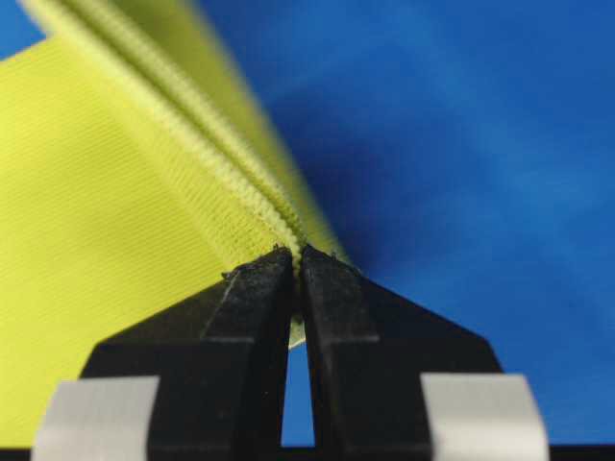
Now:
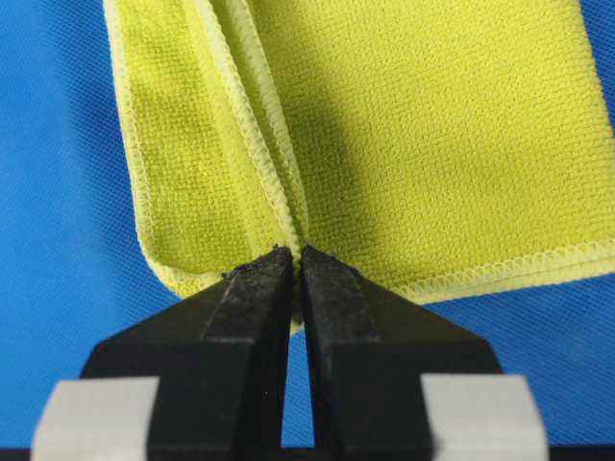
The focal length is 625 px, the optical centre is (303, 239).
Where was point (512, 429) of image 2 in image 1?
on the gripper
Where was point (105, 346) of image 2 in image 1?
on the gripper
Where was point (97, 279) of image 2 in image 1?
out of view
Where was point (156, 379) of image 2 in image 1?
on the gripper
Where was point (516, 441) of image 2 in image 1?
on the gripper
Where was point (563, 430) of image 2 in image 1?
out of view
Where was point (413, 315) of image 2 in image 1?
on the gripper
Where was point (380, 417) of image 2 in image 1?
on the gripper
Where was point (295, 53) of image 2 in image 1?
out of view
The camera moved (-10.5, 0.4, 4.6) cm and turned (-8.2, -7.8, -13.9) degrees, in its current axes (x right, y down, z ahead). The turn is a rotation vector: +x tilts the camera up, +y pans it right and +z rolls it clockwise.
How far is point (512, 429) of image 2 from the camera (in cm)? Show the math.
Match in image 1: it moves with the camera, so can't triangulate
Depth by eye ≈ 7.3 cm
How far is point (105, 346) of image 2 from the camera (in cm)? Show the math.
Match in image 1: it moves with the camera, so can't triangulate
Depth by eye ≈ 8.5 cm
